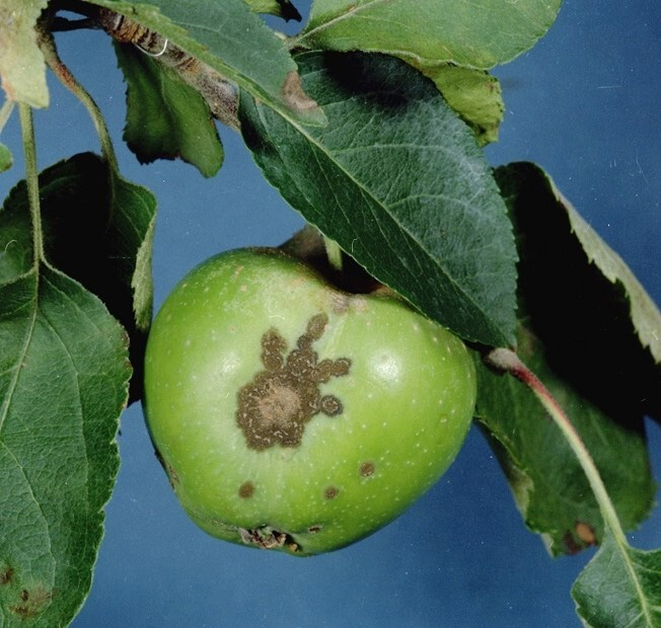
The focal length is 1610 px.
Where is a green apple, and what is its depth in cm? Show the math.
Location: (300, 401)
Opposite edges: (148, 359), (458, 450)
Apparent size = sqrt((458 - 148)**2 + (450 - 359)**2) = 323 px
Actual size ~ 5.5 cm
Depth = focal length * actual size / apparent size = 1610 * 5.5 / 323 = 27.4 cm
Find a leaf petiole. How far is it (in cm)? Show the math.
Location: (32, 179)
Opposite edges: (22, 102), (37, 264)
Apparent size = sqrt((37 - 22)**2 + (264 - 102)**2) = 163 px
Actual size ~ 2.9 cm
Depth = focal length * actual size / apparent size = 1610 * 2.9 / 163 = 28.6 cm
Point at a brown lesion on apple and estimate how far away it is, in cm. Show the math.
Location: (288, 389)
Opposite edges: (253, 449), (327, 317)
Apparent size = sqrt((327 - 253)**2 + (449 - 317)**2) = 151 px
Actual size ~ 2.6 cm
Depth = focal length * actual size / apparent size = 1610 * 2.6 / 151 = 27.7 cm
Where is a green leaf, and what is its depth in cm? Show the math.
Location: (395, 188)
Opposite edges: (298, 57), (513, 328)
Apparent size = sqrt((513 - 298)**2 + (328 - 57)**2) = 346 px
Actual size ~ 5.8 cm
Depth = focal length * actual size / apparent size = 1610 * 5.8 / 346 = 27.0 cm
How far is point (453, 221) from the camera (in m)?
0.27
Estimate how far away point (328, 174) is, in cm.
26.8
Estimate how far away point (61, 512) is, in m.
0.28
